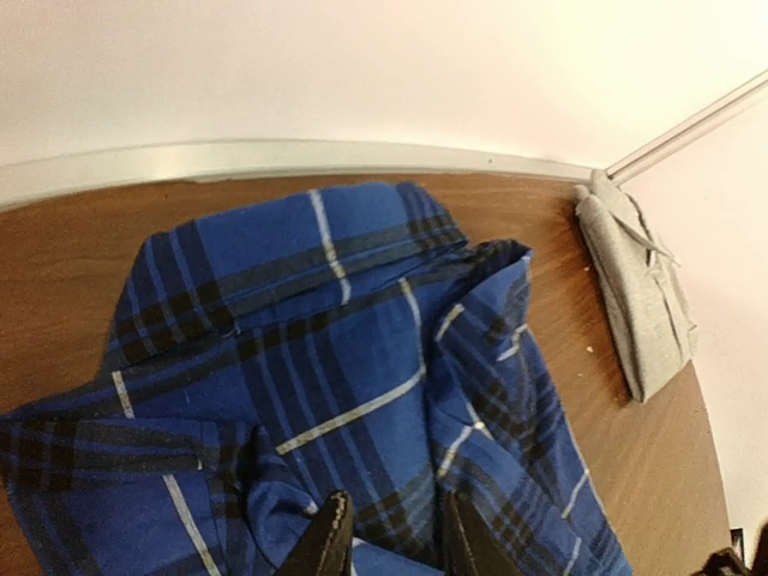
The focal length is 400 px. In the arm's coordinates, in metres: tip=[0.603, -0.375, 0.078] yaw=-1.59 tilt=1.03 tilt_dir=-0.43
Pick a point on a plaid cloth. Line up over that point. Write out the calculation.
Plaid cloth: pixel (316, 342)
Going straight down, the gripper lands at: (317, 501)
Error right in the picture ≈ -0.006 m
Error up in the picture ≈ 0.059 m
Picture right, in the arm's axes = (cos(yaw), sin(yaw)) = (cos(-1.59), sin(-1.59)) = (-0.019, -1.000)
Picture up, in the arm's axes = (-sin(yaw), cos(yaw)) = (1.000, -0.019)
Move = error right * picture right + error up * picture up = -0.006 * (-0.019, -1.000) + 0.059 * (1.000, -0.019) = (0.059, 0.005) m
Goal = tip + move = (0.603, -0.375) + (0.059, 0.005) = (0.662, -0.370) m
Distance to move = sqrt(0.059^2 + 0.005^2) = 0.059 m
Lined up before moving (within 0.02 m)? 0.059 >= 0.02, so no
